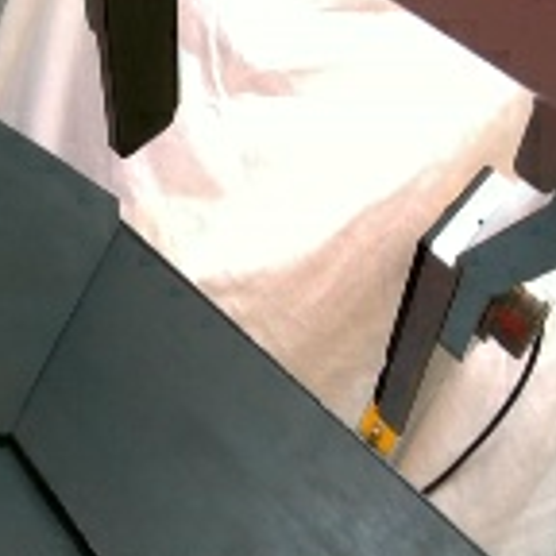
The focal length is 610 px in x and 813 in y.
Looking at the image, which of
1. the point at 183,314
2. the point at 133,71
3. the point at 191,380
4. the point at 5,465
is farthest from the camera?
the point at 183,314

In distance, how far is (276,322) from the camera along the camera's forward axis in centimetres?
64.0

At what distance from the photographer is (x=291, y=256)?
65.2 cm

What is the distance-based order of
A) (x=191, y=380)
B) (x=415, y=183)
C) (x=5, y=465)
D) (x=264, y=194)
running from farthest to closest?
(x=264, y=194) → (x=415, y=183) → (x=191, y=380) → (x=5, y=465)

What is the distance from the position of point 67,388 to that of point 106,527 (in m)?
0.110

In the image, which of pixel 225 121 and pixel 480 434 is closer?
pixel 480 434

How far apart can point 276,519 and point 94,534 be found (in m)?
0.131

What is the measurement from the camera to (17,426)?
1.512ft

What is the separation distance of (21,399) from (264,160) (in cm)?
33.7

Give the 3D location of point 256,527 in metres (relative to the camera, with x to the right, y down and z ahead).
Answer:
(-0.015, 0.134, 0.425)

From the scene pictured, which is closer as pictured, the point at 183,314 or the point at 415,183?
the point at 183,314

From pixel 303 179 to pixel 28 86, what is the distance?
1.499 ft

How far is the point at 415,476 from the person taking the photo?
22.06 inches

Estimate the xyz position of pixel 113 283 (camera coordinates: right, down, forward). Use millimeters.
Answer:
(-155, 4, 564)

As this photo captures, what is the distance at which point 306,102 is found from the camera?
0.688 meters

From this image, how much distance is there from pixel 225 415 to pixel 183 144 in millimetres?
332

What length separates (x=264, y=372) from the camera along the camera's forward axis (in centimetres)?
51.4

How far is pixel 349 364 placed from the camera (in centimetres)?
60.2

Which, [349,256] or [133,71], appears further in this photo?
[349,256]

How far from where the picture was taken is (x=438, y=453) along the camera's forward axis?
0.558 meters

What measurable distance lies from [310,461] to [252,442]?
0.152 feet

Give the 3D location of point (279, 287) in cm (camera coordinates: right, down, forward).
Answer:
(0.1, 0.9, 64.9)

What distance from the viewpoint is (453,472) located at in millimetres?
545
